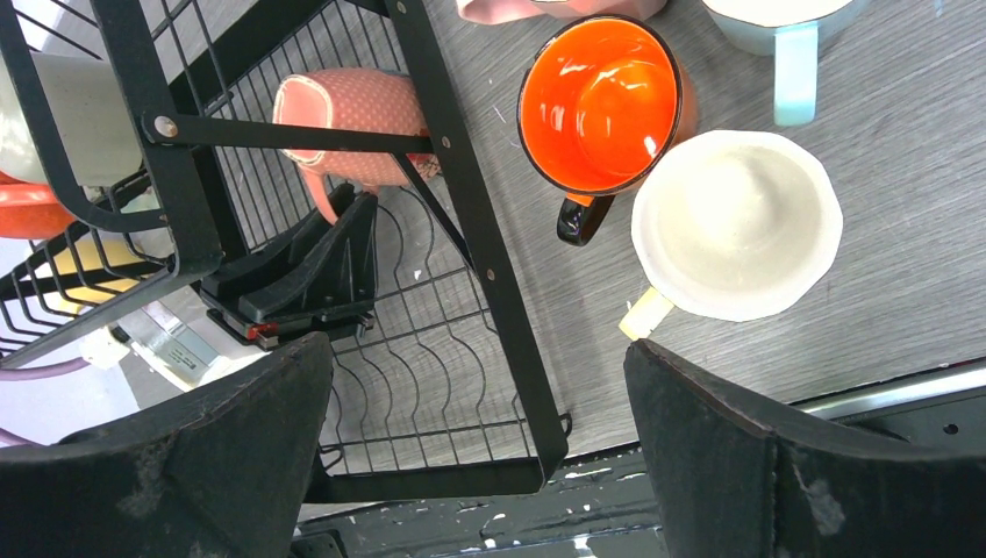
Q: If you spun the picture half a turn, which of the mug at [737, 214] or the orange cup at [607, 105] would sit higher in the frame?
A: the mug
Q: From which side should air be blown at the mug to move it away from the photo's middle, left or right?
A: left
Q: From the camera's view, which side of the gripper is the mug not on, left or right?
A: left
